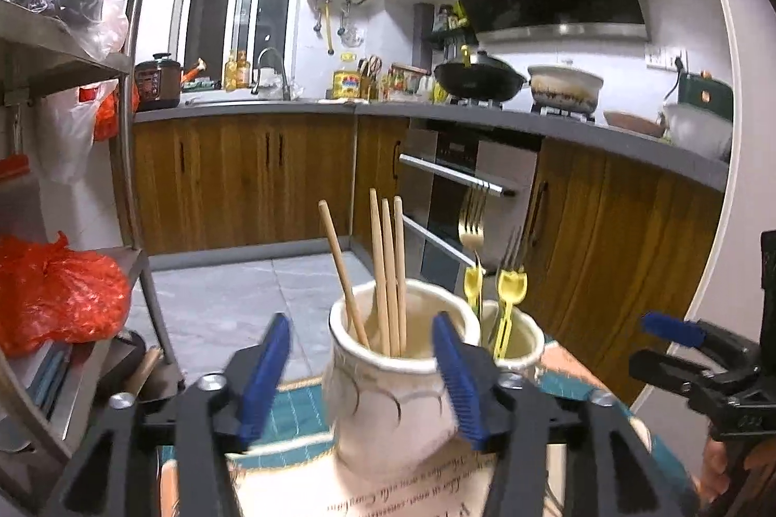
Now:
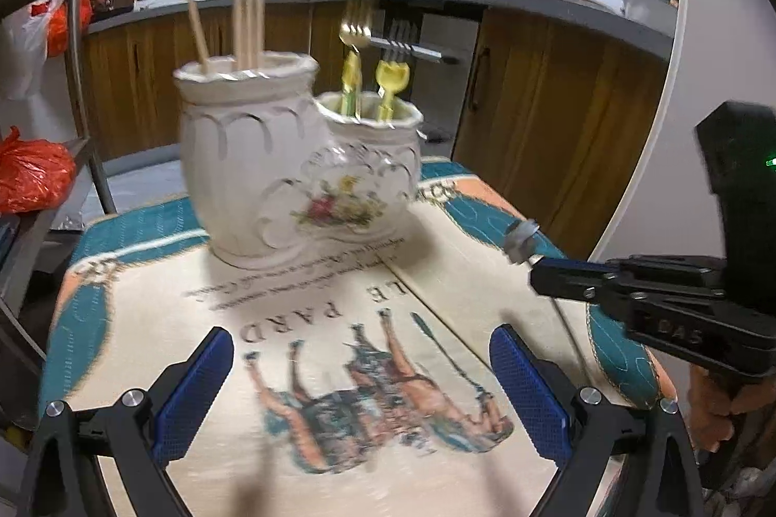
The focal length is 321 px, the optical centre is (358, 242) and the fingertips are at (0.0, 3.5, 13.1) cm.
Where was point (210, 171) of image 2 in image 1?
[378, 432]
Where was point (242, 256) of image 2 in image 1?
[378, 473]
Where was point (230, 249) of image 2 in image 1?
[370, 469]
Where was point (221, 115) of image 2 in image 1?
[402, 395]
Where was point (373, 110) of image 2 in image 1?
[493, 321]
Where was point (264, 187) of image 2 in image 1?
[427, 441]
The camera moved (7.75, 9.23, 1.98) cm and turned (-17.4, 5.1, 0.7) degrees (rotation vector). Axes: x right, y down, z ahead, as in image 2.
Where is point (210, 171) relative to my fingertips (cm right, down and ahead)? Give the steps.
Match in image 1: (378, 432)
Lens distortion: too large to triangulate
Estimated depth ≈ 15.7 cm
Right of the camera ≈ -8.0 cm
Down from the camera ≈ -3.8 cm
Offset = (right, down, depth) − fingertips = (-8.0, -3.8, 15.7) − (0.0, 3.5, 13.1) = (-8.0, -7.3, 2.6) cm
If I closed now, would that point be between the fingertips? no
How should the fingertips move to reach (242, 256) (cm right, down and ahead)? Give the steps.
Match in image 1: (378, 473)
Lens distortion: too large to triangulate
Estimated depth ≈ 20.9 cm
Right of the camera ≈ -8.0 cm
Down from the camera ≈ 1.0 cm
Offset = (right, down, depth) − fingertips = (-8.0, 1.0, 20.9) − (0.0, 3.5, 13.1) = (-8.0, -2.5, 7.8) cm
If I closed now, would that point be between the fingertips? no
